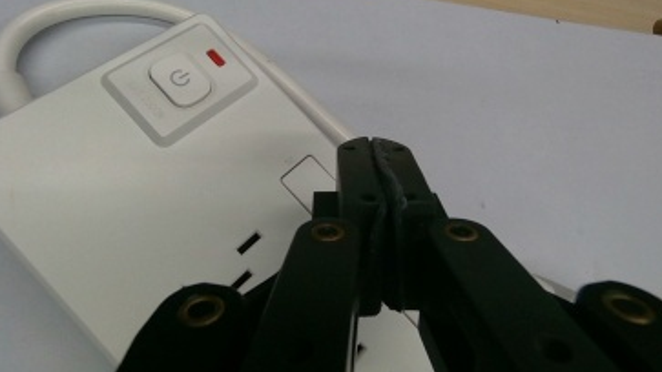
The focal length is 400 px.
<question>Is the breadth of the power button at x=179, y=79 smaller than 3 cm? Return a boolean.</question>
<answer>true</answer>
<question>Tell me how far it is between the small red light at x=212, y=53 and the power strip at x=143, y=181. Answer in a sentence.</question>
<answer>Going straight from the small red light at x=212, y=53 to the power strip at x=143, y=181 covers 4.7 cm.</answer>
